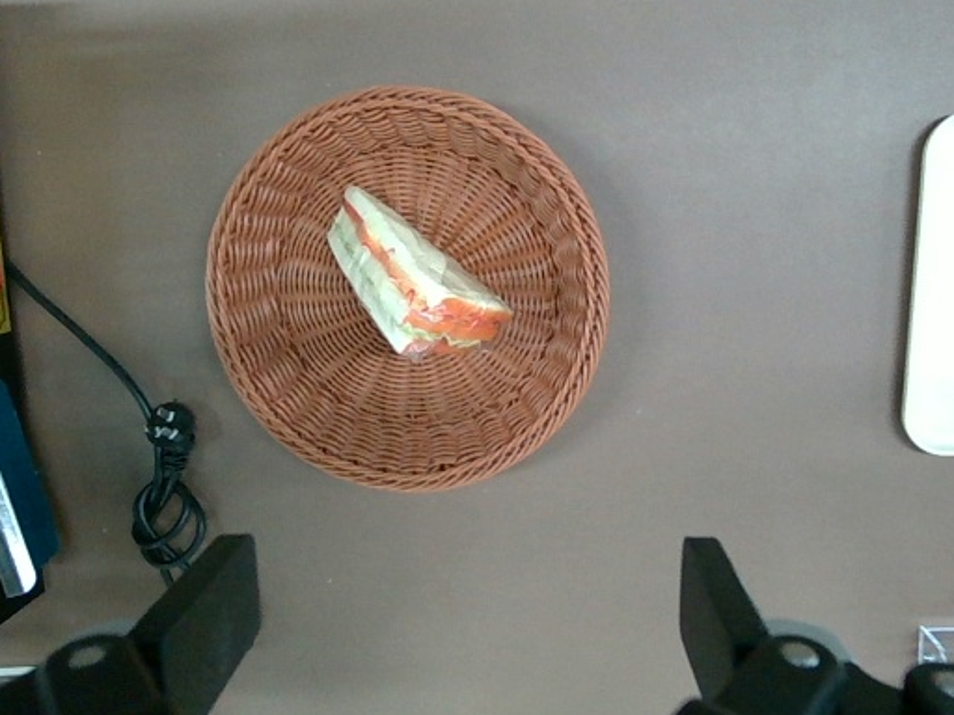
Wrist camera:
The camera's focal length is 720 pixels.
breadth of the basket: 292 mm
distance camera to the basket: 535 mm
the sandwich depth estimate: 455 mm
